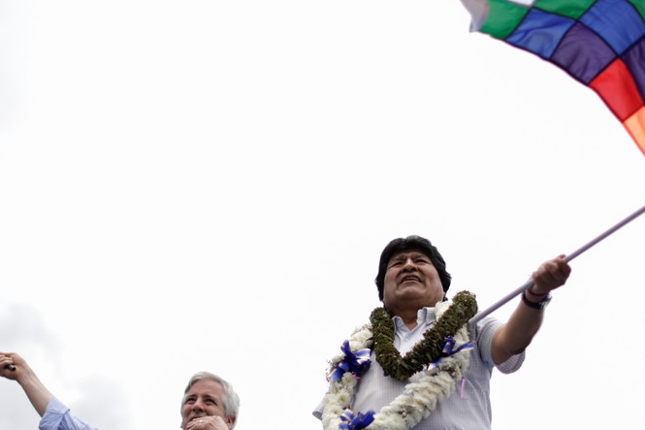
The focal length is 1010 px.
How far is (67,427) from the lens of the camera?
15.6 feet

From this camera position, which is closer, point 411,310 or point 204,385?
point 411,310

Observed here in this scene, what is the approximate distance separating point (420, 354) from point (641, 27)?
150 cm

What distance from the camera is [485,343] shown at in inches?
150

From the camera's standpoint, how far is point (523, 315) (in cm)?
345

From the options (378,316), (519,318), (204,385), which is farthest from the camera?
(204,385)

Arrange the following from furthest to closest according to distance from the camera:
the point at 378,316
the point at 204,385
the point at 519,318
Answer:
the point at 204,385 > the point at 378,316 > the point at 519,318

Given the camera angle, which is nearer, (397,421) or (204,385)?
(397,421)

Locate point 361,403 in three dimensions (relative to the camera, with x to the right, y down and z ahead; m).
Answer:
(0.15, 0.70, 3.78)

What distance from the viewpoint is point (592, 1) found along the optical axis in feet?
12.5

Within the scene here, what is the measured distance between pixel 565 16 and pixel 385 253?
1248mm

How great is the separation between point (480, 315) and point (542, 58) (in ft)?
3.32

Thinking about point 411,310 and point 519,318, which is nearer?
point 519,318

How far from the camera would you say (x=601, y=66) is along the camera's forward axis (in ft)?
12.6

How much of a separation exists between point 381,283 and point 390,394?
0.78 meters

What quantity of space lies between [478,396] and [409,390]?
29 centimetres

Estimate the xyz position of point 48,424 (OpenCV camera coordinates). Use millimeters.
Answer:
(-1281, 978, 4734)

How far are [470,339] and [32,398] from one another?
2232mm

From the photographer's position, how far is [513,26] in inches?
149

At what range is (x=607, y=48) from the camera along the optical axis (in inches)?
151

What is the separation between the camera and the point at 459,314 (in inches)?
152

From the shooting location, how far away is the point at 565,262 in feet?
11.0

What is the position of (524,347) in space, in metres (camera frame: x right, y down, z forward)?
(0.71, 0.46, 3.54)
